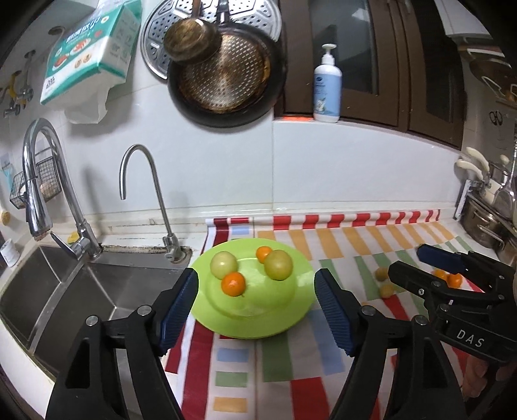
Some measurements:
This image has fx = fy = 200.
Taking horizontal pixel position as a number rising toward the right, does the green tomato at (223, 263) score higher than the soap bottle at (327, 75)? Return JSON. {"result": "no"}
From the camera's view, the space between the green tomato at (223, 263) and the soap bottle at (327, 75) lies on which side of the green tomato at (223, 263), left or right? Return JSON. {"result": "right"}
